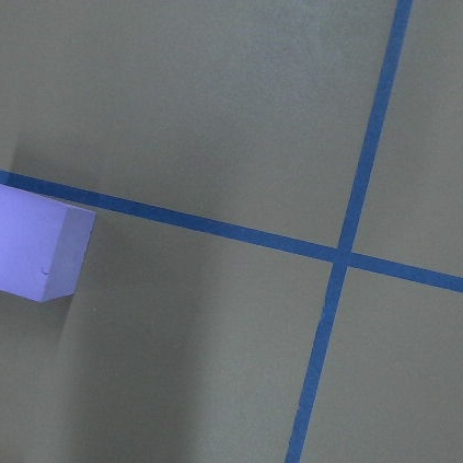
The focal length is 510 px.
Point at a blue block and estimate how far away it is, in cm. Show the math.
Position in the image: (21, 241)
Edges: (7, 291), (35, 194)
Size in pixels = √((35 - 7)² + (291 - 194)²) = 101 px
Physical size ≈ 6.0 cm
Distance from the camera = focal length · physical size / size in pixels = 510 · 6.0 / 101 = 30.3 cm
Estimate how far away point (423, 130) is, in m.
0.346
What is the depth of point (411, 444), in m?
0.350
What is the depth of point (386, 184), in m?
0.348
